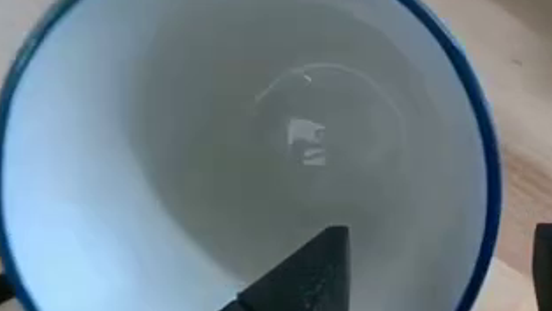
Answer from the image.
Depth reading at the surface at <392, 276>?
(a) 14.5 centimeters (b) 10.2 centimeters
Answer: b
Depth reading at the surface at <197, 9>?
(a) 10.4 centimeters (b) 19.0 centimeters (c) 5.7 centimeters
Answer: a
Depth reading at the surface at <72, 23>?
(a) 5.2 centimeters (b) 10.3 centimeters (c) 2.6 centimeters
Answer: b
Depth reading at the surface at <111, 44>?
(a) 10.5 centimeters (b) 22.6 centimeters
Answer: a
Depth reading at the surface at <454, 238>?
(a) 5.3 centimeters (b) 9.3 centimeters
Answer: b
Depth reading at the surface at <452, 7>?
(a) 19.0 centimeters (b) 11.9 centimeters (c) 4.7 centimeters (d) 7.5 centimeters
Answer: a
